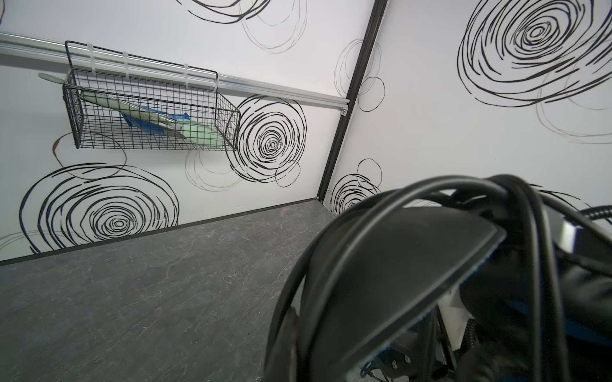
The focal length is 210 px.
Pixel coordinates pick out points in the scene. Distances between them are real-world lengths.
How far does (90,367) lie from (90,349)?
0.031 metres

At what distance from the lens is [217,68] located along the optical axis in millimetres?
551

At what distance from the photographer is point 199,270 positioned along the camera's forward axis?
1.842 ft

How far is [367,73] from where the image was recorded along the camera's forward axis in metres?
0.808

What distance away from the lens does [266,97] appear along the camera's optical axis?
0.675m

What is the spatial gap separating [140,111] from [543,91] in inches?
32.32

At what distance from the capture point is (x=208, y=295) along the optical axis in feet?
1.684

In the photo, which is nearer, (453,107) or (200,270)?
(200,270)

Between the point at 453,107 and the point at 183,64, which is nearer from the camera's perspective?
the point at 183,64

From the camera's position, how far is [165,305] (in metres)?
0.470

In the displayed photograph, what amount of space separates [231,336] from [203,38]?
0.636 m

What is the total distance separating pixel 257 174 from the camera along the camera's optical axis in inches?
31.42

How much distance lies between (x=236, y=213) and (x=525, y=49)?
0.919 m

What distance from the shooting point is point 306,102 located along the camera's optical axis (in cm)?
76.7

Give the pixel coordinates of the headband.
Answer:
(397, 264)

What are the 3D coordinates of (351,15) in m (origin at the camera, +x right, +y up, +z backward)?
(0.153, 0.544, -0.695)

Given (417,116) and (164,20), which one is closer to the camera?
(164,20)

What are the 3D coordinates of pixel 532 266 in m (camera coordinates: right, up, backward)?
(0.094, -0.028, -0.088)
